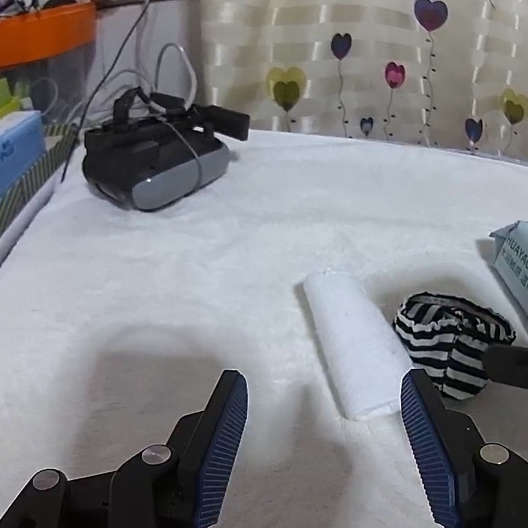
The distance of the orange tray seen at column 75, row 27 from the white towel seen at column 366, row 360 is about 64.4 cm.
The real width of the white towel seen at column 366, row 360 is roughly 4.3 cm.
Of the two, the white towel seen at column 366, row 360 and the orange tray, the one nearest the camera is the white towel.
